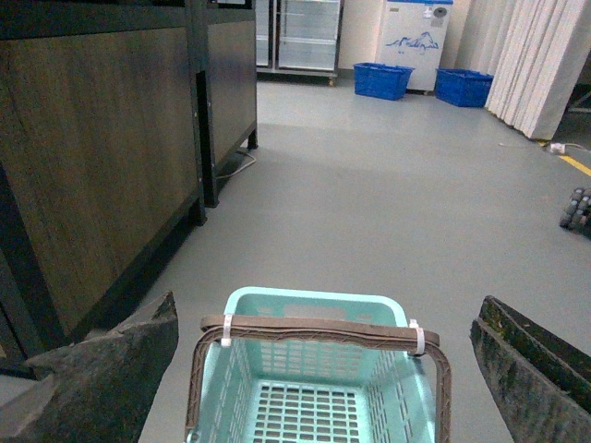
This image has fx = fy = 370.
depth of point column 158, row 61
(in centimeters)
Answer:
about 80.8 cm
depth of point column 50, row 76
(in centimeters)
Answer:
about 51.8 cm
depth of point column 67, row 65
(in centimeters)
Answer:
about 54.7 cm
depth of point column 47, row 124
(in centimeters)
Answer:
about 51.9 cm
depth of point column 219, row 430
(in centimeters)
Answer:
about 47.8 cm
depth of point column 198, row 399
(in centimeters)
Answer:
about 39.9 cm
